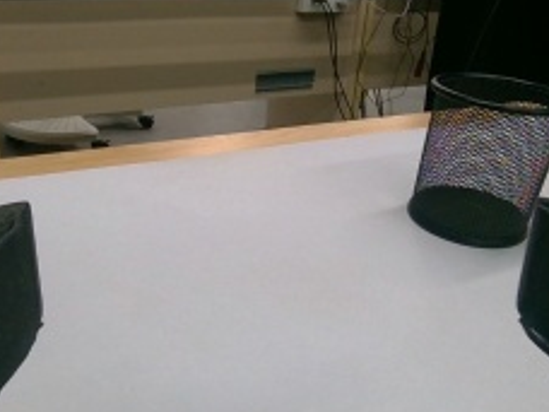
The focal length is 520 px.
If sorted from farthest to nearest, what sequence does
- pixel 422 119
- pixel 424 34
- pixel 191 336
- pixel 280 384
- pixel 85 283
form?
pixel 424 34
pixel 422 119
pixel 85 283
pixel 191 336
pixel 280 384

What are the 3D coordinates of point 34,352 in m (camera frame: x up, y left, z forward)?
(-0.071, 0.115, 0.242)

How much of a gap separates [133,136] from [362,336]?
6.538 ft

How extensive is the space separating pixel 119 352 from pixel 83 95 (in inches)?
51.36

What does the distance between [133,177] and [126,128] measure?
6.152 ft

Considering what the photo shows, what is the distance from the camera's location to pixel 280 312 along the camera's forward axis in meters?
0.29

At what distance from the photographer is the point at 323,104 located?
6.205 ft

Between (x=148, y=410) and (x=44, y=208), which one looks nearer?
(x=148, y=410)

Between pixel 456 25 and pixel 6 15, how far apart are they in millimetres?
1212

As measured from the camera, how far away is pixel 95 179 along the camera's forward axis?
16.28 inches

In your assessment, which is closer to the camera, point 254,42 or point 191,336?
point 191,336

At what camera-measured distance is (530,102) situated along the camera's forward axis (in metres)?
0.37

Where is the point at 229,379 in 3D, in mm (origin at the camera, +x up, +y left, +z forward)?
(-79, 21, 241)

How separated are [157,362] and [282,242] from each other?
13.3 cm

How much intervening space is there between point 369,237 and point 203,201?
0.12m

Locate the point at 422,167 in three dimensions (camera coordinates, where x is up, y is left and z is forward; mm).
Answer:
(28, -104, 384)

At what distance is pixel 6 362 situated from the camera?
77 millimetres

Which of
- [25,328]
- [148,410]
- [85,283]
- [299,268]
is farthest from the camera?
[299,268]

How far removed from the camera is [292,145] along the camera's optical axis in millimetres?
514

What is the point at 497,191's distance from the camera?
35.2 centimetres

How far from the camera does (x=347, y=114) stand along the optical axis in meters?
1.84

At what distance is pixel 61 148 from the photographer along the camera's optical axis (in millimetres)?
1923

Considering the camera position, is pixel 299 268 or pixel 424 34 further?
pixel 424 34
